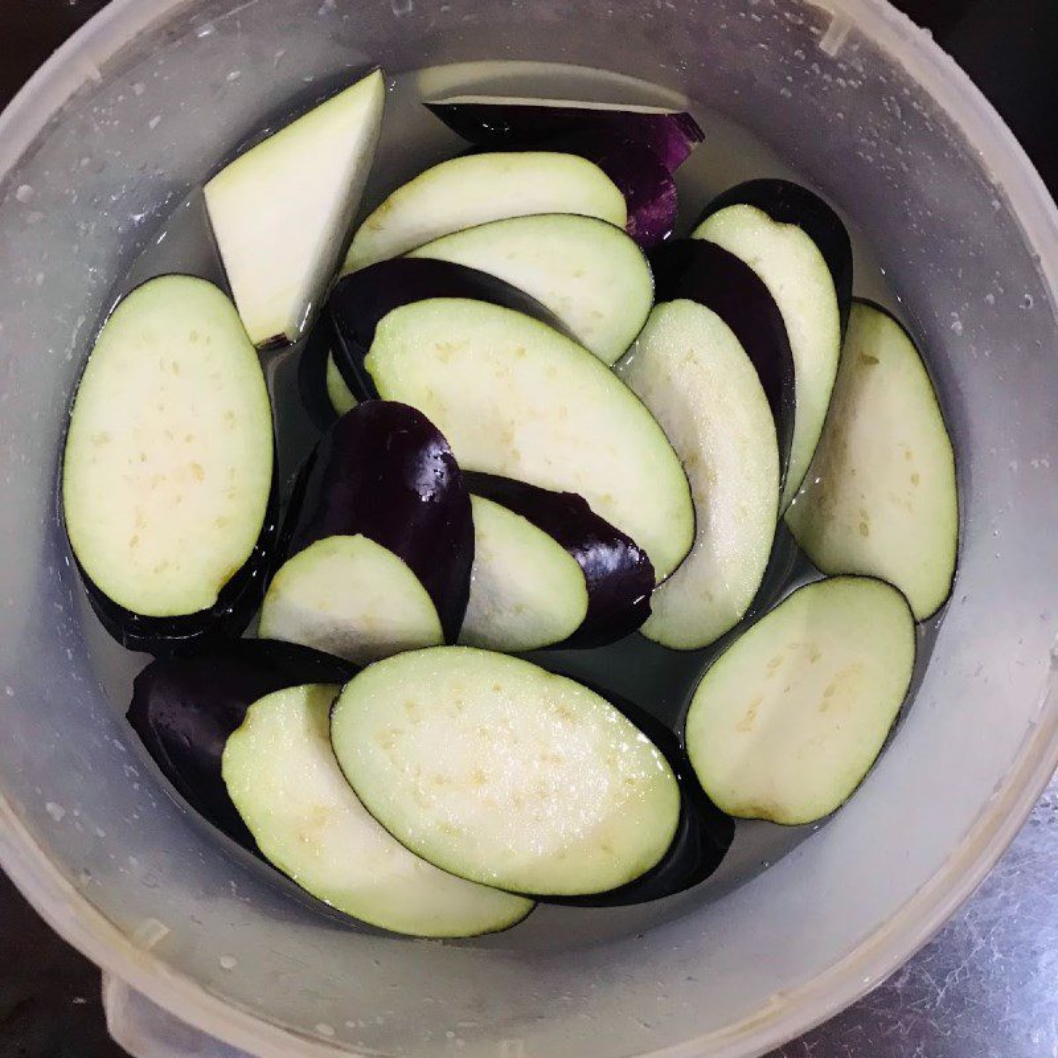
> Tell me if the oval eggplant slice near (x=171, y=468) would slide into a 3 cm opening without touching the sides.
Nope
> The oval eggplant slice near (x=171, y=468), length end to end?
9.3 cm
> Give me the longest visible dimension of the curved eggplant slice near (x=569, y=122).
7.3 cm
